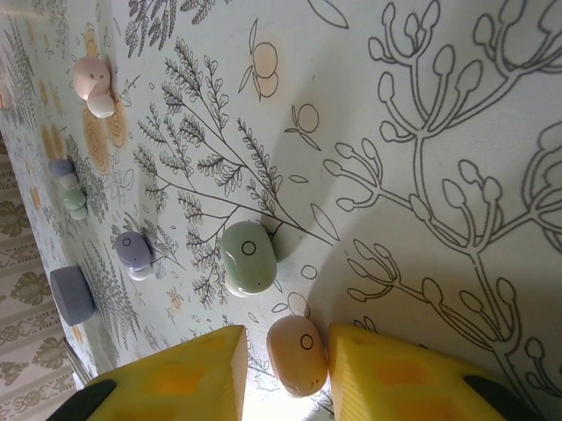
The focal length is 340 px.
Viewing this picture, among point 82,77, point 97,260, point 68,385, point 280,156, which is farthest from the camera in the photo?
point 68,385

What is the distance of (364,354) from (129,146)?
5.86 inches

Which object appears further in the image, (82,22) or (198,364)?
(82,22)

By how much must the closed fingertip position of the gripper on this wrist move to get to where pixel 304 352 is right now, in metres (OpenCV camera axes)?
(0.004, 0.002, -0.003)

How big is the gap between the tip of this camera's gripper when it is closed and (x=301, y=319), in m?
0.007

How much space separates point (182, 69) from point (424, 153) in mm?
89

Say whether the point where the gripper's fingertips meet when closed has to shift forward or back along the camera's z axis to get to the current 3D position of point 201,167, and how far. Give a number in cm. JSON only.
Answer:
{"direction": "forward", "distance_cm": 3.1}

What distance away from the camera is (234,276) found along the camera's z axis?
0.317 ft

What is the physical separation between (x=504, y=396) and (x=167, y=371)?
6.3cm

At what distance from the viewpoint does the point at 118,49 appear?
0.496 ft

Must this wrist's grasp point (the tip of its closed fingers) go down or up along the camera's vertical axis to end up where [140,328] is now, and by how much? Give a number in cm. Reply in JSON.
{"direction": "down", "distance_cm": 4.7}

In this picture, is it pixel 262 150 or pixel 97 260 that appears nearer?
pixel 262 150

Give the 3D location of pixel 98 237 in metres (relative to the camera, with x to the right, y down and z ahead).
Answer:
(-0.141, 0.021, 0.260)

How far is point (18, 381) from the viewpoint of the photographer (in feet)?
2.142

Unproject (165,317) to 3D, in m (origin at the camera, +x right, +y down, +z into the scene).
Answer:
(-0.067, 0.061, 0.194)

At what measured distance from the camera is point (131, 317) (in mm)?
250

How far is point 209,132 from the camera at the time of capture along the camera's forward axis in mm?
115

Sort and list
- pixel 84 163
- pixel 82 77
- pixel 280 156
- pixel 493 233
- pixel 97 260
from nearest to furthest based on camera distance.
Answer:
1. pixel 493 233
2. pixel 280 156
3. pixel 82 77
4. pixel 84 163
5. pixel 97 260

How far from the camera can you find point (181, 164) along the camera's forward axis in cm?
13.4

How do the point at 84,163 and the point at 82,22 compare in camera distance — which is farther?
the point at 84,163

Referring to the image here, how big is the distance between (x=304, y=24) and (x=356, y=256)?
0.179 feet

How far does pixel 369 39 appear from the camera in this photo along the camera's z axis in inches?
2.61

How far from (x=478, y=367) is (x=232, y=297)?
3.45 inches

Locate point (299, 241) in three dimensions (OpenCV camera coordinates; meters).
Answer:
(0.005, 0.009, 0.096)

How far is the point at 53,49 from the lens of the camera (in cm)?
22.4

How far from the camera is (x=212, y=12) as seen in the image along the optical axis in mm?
98
